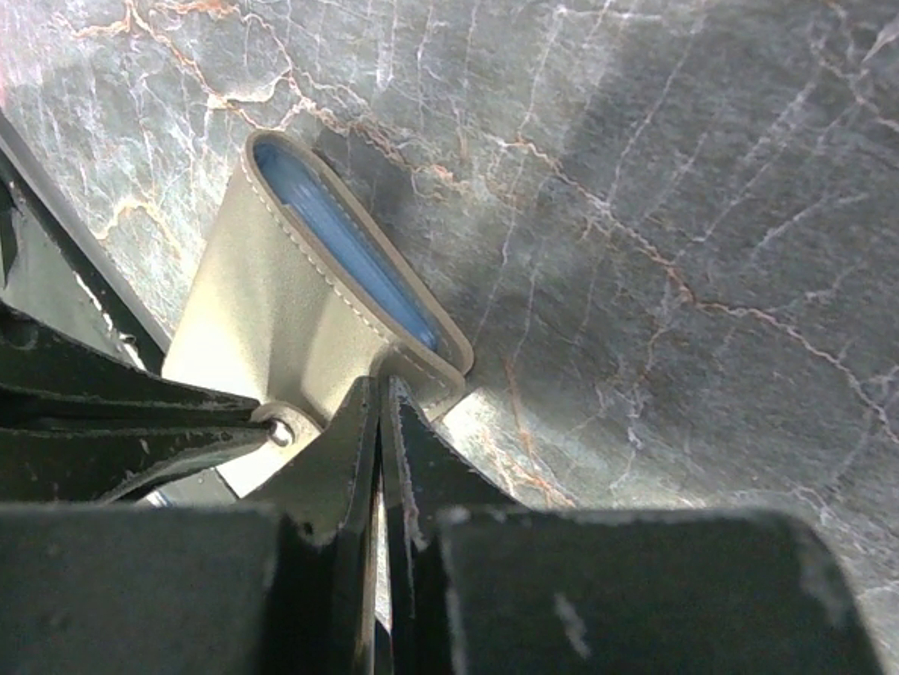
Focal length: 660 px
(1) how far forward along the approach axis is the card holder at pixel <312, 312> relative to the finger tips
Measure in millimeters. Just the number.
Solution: 15
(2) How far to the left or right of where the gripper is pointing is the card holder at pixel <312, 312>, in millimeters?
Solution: 16 left
